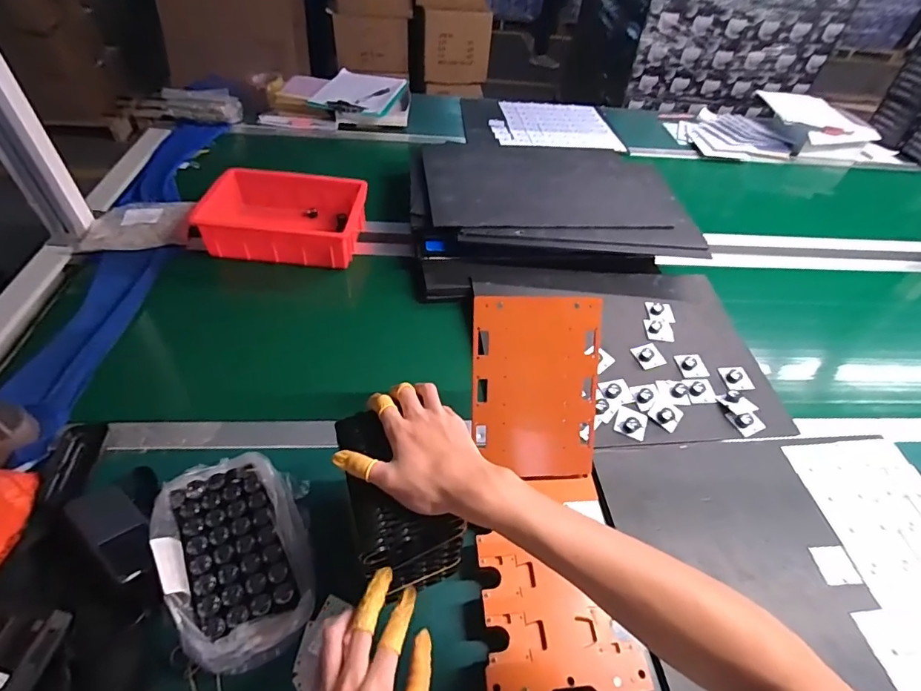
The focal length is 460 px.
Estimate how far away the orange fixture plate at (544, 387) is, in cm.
59.3
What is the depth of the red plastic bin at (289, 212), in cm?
91.5
